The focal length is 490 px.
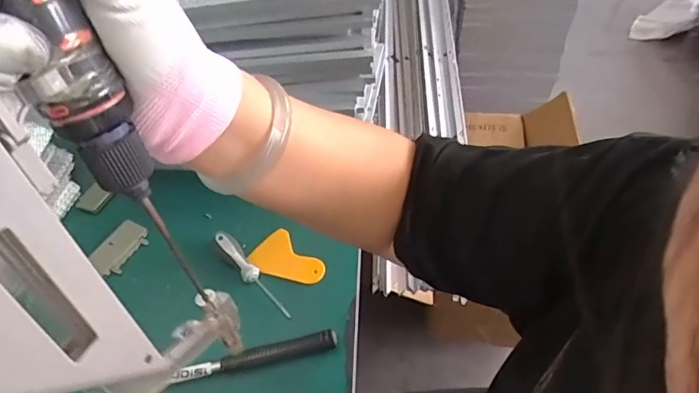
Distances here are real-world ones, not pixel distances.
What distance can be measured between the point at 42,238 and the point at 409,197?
24.1 centimetres

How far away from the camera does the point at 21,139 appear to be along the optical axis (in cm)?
17.8

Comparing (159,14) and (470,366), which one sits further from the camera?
(470,366)

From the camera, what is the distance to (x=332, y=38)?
20.69 inches

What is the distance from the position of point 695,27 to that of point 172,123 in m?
2.148

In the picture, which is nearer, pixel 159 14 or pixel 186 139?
pixel 159 14

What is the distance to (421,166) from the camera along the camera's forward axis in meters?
0.366

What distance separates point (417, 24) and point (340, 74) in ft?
2.358

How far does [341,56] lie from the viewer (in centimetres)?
53.0

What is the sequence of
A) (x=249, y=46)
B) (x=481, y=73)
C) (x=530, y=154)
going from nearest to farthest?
(x=530, y=154) → (x=249, y=46) → (x=481, y=73)

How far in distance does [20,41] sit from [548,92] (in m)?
1.759

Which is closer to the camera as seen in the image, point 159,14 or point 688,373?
point 688,373

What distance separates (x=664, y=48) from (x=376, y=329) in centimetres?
155.7

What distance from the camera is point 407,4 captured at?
1247mm

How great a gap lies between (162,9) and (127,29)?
2.5cm

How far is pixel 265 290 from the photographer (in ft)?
2.038

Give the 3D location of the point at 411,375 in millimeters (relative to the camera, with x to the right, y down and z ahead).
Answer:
(168, 485, 1318)

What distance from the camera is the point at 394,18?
1.172 m

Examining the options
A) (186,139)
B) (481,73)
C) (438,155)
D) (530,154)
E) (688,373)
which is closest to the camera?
(688,373)

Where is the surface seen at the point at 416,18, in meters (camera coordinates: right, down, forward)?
(0.169, -0.446, 1.217)

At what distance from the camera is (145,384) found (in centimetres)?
23.7

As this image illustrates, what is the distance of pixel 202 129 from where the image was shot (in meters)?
0.254

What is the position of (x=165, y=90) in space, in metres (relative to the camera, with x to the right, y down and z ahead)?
(-0.084, -0.049, 0.223)
